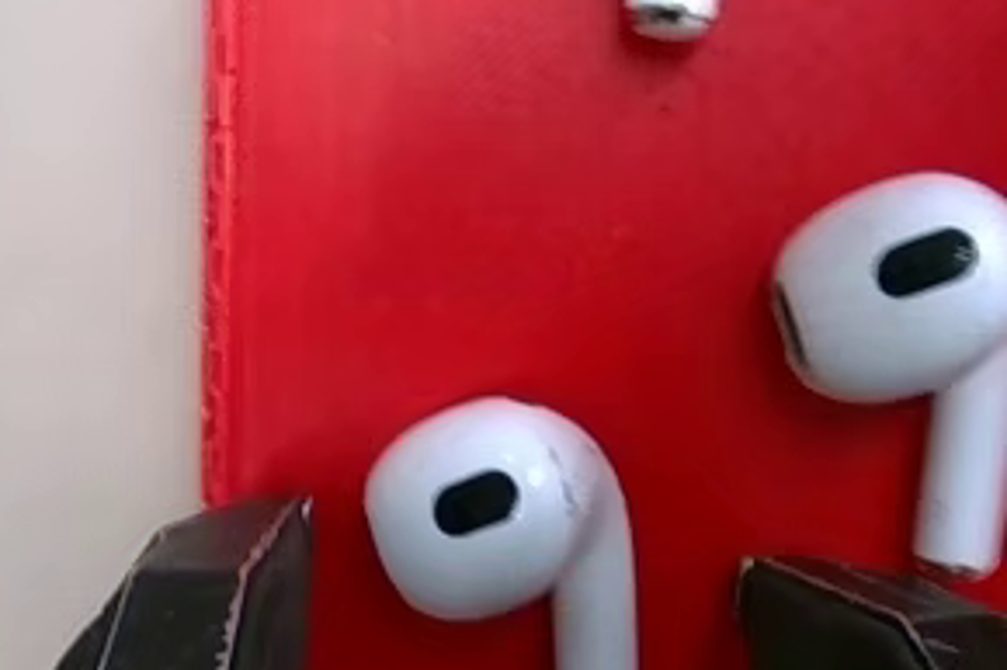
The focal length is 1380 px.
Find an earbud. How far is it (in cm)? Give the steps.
Pixel: (494, 501)
Edges: (407, 432), (638, 653)
Size in the image = sqrt((638 - 407)^2 + (653 - 432)^2) = 320 px
Actual size: about 2.4 cm
Depth = focal length * actual size / size in the image = 1380 * 2.4 / 320 = 10.3 cm
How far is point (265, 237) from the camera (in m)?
0.10
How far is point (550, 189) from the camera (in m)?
0.10
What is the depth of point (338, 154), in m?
0.10
